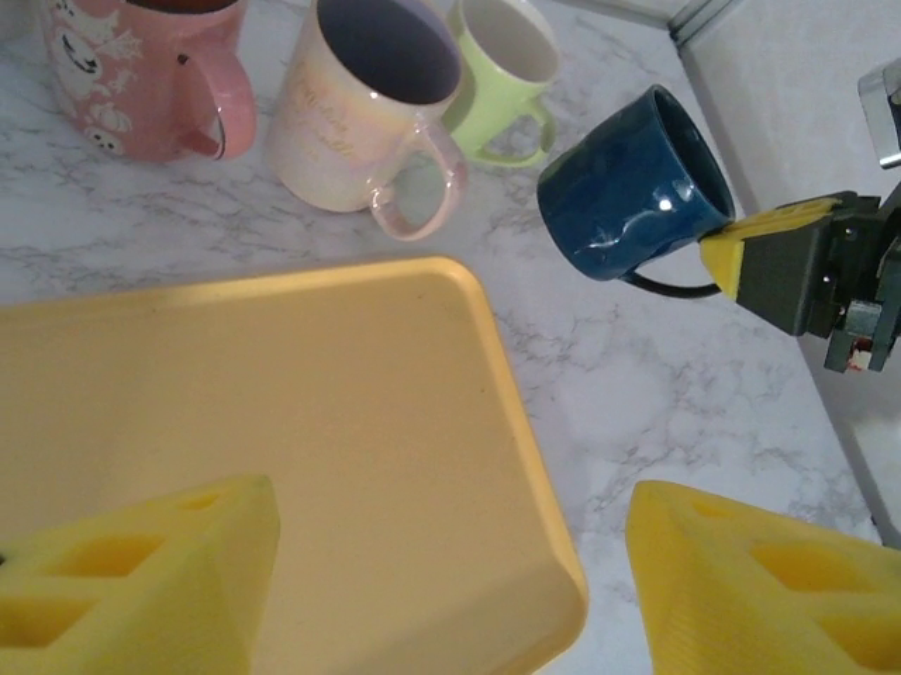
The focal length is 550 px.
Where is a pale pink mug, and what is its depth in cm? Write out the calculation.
Position in the image: (320, 155)
Edges: (285, 78), (445, 131)
Size in pixels = √((445 - 285)² + (131 - 78)²) = 169 px
True size ≈ 9.1 cm
Depth = focal length × true size / size in pixels = 550 × 9.1 / 169 = 29.6 cm
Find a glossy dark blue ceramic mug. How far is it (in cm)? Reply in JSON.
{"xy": [639, 190], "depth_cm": 29.1}
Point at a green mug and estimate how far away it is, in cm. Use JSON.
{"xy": [504, 38], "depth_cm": 38.8}
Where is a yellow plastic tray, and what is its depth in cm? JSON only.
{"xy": [358, 386], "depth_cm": 33.8}
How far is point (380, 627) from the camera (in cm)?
30.1
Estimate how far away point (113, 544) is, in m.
0.071
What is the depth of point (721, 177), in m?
0.327
